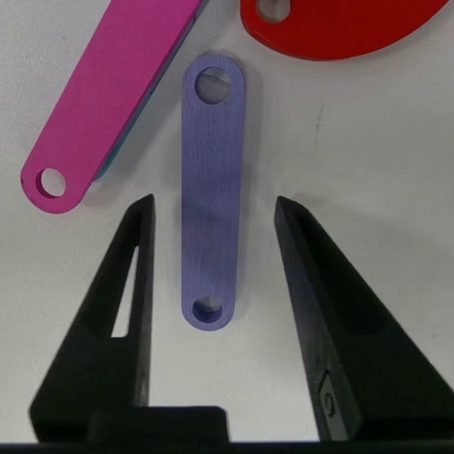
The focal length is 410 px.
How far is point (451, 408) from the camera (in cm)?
6.1
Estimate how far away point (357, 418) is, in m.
0.063
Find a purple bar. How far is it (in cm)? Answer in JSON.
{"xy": [211, 189], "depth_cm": 12.7}
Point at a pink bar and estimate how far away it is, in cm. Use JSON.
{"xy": [112, 94], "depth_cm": 11.6}
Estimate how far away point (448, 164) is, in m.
0.121
